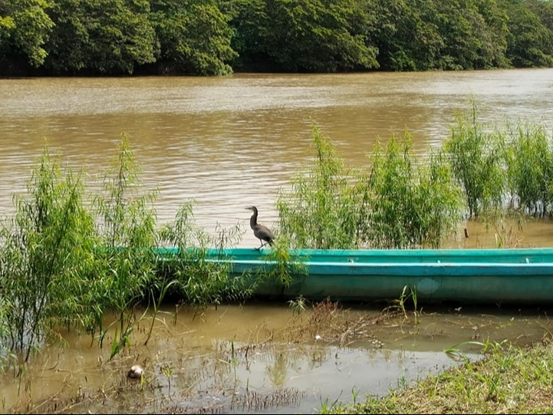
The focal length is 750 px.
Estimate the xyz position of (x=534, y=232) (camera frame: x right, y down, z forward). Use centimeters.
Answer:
(357, 34, 1033)

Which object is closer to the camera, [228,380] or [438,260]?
[228,380]

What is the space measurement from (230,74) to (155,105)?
24.6 m

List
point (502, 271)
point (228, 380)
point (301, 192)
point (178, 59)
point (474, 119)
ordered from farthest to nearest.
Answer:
point (178, 59) > point (474, 119) > point (301, 192) > point (502, 271) > point (228, 380)

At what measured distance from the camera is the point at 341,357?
6050 millimetres

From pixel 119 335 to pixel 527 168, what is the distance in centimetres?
652

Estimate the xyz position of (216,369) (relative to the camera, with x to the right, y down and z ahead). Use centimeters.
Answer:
(-47, 126, 585)

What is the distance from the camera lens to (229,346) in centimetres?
639

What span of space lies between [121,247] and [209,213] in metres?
4.28

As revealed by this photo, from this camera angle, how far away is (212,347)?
20.9 feet

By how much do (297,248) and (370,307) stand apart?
1.06 m

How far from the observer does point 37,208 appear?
6277 millimetres

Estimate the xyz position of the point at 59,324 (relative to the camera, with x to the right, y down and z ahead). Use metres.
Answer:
(-1.89, 1.02, 6.55)

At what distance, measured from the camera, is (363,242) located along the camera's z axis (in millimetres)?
8756

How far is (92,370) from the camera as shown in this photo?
232 inches

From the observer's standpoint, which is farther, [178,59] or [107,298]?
[178,59]

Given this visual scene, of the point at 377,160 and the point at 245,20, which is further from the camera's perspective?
the point at 245,20

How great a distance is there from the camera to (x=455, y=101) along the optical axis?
31585 millimetres

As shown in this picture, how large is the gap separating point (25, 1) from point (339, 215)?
3828 cm

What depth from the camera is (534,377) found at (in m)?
5.13

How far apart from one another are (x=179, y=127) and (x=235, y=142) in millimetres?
3375

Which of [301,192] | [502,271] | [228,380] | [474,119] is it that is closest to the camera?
[228,380]

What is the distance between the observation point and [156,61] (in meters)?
50.5
